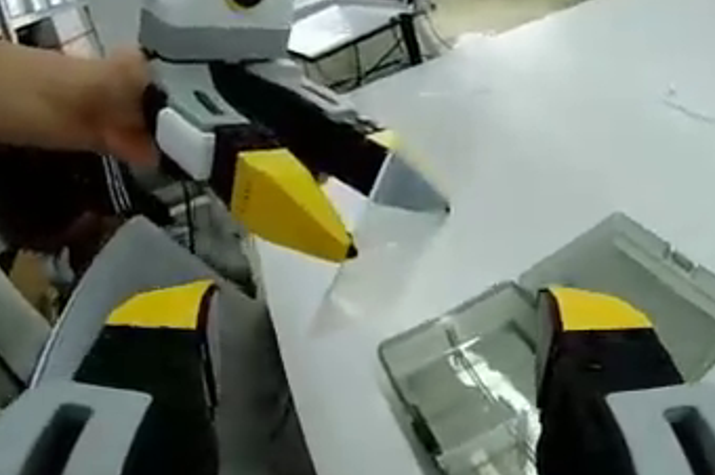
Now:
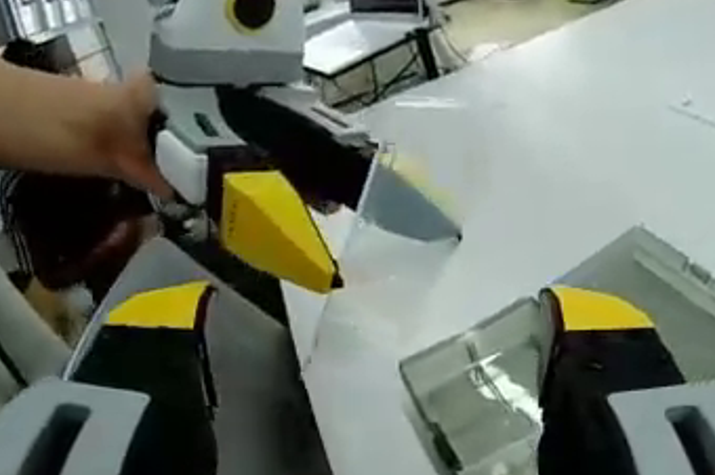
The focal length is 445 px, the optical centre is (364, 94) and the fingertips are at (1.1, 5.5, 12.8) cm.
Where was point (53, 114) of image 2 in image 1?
[38, 88]
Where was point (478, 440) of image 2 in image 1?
[457, 425]
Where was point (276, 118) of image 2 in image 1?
[270, 95]
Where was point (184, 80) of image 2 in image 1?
[178, 57]
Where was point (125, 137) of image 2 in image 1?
[111, 111]
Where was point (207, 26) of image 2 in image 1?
[202, 3]
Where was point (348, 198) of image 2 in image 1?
[342, 172]
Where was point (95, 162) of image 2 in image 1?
[80, 137]
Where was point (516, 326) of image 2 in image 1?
[495, 311]
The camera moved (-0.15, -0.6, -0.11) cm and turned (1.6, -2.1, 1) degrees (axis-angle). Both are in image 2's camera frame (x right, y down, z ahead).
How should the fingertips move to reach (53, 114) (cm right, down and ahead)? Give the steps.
Match in image 1: (38, 88)
Lens distortion: too large to triangulate
Depth ≈ 23.3 cm
Right of the camera ≈ -19.9 cm
Down from the camera ≈ 1.3 cm
Offset = (right, down, depth) − fingertips = (-19.9, 1.3, 23.3) − (1.1, 5.5, 12.8) = (-21.0, -4.2, 10.5) cm
Would the fingertips close on that exact spot? no
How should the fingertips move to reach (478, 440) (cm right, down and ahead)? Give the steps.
Match in image 1: (457, 425)
Lens distortion: too large to triangulate
Depth ≈ 23.4 cm
Right of the camera ≈ 8.0 cm
Down from the camera ≈ 24.3 cm
Offset = (right, down, depth) − fingertips = (8.0, 24.3, 23.4) − (1.1, 5.5, 12.8) = (6.9, 18.8, 10.6) cm
Would the fingertips close on that exact spot? no
